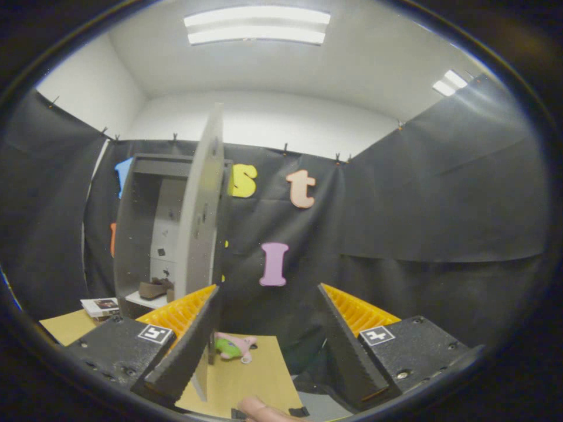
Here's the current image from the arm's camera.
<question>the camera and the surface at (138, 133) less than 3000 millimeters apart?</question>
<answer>yes</answer>
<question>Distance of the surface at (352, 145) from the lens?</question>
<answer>170.5 centimeters</answer>
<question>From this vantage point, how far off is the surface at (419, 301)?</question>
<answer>51.6 centimeters</answer>
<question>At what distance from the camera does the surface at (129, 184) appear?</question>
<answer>52.6 centimeters</answer>
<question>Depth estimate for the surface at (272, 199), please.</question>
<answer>113.5 centimeters</answer>
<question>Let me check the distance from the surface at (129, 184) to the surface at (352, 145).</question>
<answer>181.9 centimeters</answer>
